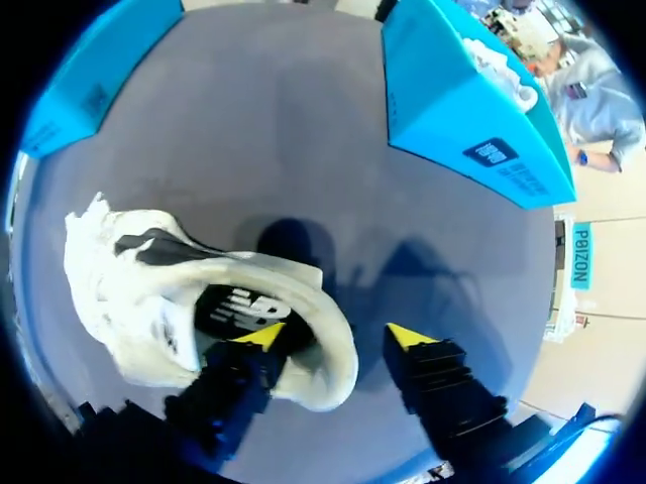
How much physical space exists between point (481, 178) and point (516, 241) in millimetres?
167

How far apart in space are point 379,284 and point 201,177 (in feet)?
0.678

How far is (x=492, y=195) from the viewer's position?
0.908ft

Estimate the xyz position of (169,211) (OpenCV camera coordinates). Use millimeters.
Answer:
(-161, -35, 154)

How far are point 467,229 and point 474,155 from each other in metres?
0.103

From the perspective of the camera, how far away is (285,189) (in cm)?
18.7

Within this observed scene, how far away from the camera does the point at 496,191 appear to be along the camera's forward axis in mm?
275

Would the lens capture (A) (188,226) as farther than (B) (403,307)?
No

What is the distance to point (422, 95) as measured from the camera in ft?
0.489

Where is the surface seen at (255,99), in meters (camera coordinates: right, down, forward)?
(-0.088, -0.161, 0.176)

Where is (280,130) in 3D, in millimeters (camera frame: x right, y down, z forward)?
(-57, -118, 185)

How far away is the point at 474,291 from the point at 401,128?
24.1cm

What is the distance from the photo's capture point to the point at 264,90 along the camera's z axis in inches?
7.04

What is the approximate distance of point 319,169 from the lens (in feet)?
0.644

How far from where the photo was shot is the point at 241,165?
175mm

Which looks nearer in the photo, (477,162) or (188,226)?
(188,226)

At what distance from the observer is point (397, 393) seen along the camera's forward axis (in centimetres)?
22.0

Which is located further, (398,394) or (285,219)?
(398,394)

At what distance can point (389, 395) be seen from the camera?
8.55 inches

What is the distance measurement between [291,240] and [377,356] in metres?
0.156

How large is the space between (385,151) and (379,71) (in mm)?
144
